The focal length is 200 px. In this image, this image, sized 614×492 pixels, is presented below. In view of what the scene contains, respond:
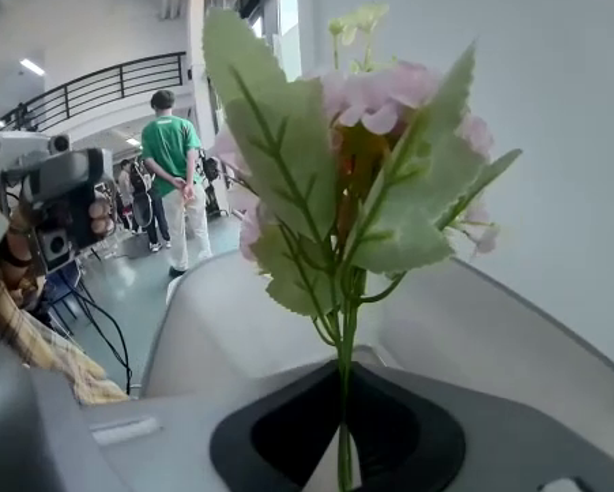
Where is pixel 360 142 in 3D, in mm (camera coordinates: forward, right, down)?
(80, 21, -44)

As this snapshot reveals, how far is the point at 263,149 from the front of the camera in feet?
0.25

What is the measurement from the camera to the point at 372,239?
3.29 inches

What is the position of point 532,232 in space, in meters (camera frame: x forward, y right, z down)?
(0.270, 0.456, -0.039)

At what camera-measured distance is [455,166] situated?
0.211 ft

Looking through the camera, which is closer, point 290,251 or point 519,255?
point 290,251

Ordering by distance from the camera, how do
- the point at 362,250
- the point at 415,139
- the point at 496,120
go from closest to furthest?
the point at 415,139 → the point at 362,250 → the point at 496,120

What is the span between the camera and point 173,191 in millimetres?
1748

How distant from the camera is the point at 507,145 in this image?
0.27 metres

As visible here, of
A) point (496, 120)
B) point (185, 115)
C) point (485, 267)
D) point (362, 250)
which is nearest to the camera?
point (362, 250)

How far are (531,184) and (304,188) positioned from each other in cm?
47.5

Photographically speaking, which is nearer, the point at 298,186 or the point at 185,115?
the point at 298,186

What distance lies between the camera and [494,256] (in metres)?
0.36

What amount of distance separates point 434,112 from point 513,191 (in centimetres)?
44.0

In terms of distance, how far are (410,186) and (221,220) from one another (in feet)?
14.06

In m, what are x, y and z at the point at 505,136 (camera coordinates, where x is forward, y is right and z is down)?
(0.269, 0.379, -0.230)

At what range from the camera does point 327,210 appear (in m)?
0.09

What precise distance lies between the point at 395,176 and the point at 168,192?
2.17 m

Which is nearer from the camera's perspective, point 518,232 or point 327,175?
point 327,175

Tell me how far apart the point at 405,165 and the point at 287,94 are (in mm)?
50

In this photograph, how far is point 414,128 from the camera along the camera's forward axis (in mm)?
64

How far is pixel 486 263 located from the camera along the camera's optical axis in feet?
1.25

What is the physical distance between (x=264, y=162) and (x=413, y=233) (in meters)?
0.07
